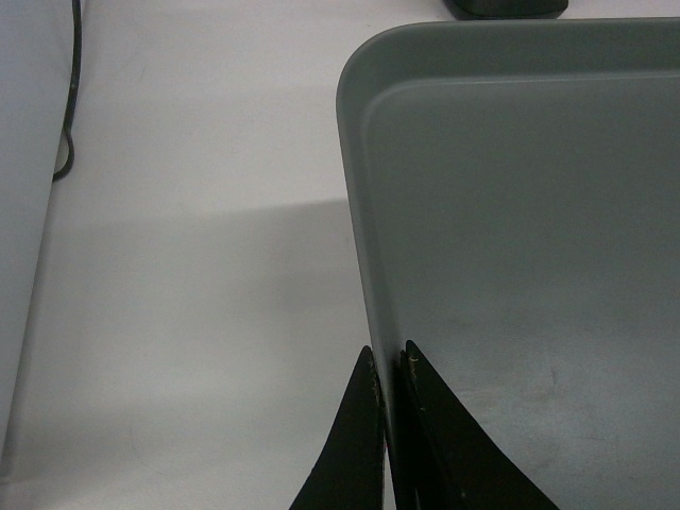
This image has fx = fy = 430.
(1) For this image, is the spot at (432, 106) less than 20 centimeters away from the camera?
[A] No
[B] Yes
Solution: B
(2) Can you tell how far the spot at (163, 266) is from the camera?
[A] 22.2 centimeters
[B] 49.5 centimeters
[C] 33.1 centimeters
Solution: A
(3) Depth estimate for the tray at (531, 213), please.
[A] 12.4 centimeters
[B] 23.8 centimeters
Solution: A
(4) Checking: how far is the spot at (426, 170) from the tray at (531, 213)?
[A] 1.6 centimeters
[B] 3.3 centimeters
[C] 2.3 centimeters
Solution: B
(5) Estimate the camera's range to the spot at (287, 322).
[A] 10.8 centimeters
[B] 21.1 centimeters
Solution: B
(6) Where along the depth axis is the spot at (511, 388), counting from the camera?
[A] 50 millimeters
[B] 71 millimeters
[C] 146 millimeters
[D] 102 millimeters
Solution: D
